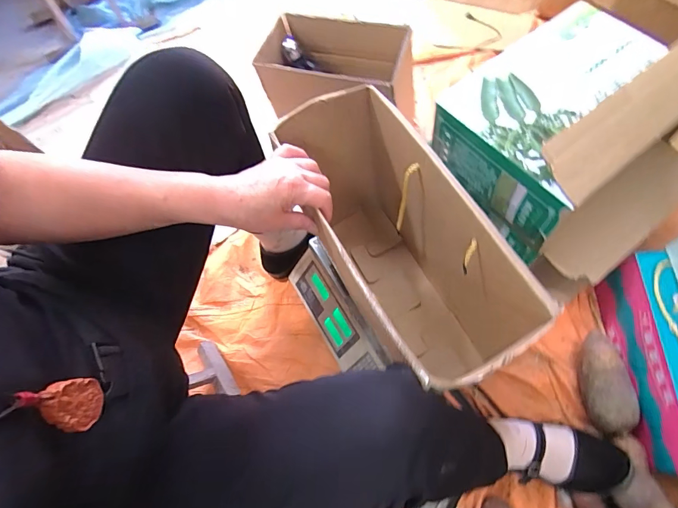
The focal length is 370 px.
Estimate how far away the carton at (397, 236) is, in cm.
51.5
